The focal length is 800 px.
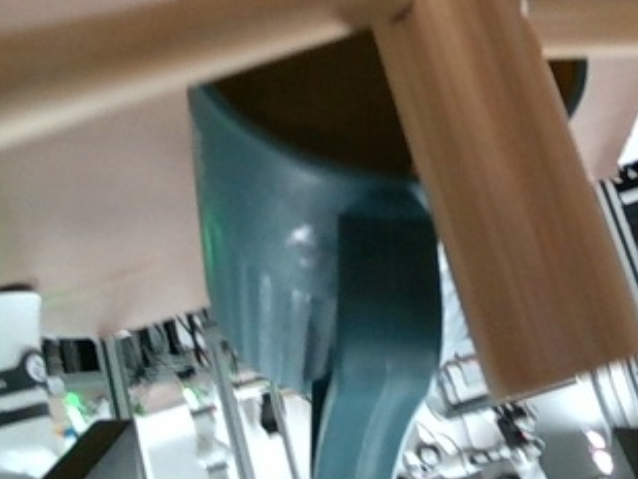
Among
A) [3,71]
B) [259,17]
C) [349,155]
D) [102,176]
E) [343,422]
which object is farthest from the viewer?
[102,176]

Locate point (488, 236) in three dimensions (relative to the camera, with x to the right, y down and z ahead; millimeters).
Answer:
(24, 0, 110)

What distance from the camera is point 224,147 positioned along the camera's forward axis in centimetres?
14.2

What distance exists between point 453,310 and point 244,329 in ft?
0.169

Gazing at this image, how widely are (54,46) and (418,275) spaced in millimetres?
82

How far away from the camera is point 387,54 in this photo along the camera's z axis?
12.1 centimetres

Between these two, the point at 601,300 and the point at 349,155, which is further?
the point at 349,155

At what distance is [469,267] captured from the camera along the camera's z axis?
0.368ft

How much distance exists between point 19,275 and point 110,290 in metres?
0.260

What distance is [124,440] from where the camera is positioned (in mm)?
154

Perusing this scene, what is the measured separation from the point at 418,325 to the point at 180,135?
0.680 metres

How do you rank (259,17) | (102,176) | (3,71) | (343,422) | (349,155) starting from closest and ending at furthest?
(3,71), (259,17), (349,155), (343,422), (102,176)

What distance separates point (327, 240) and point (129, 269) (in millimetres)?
1205

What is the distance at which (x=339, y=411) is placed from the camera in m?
0.158

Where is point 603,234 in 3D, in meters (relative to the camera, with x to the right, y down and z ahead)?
(0.040, -0.001, 0.109)

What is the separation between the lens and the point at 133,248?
1183 mm

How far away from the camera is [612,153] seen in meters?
1.461

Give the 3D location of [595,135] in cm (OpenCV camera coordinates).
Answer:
(45.8, -17.2, 127.4)

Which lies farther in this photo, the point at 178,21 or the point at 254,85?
the point at 254,85

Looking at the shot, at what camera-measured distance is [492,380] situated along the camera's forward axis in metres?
0.112

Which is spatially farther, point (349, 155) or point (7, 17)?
point (7, 17)

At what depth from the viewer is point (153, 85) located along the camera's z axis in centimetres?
8.7

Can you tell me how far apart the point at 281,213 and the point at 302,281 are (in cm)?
1.7
